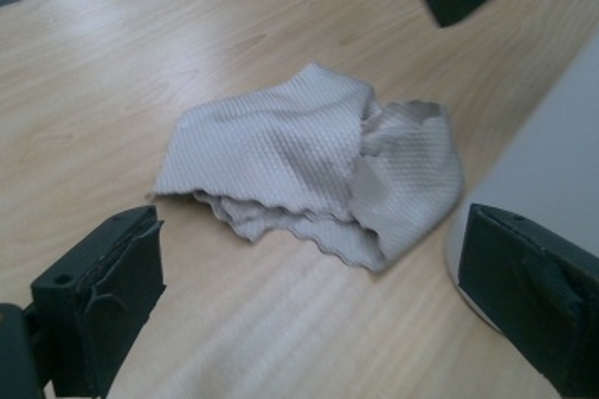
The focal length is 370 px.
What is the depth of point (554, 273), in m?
0.067
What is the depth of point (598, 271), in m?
0.062
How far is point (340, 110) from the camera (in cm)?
20.8
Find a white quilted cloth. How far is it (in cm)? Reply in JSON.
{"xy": [307, 160], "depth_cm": 19.4}
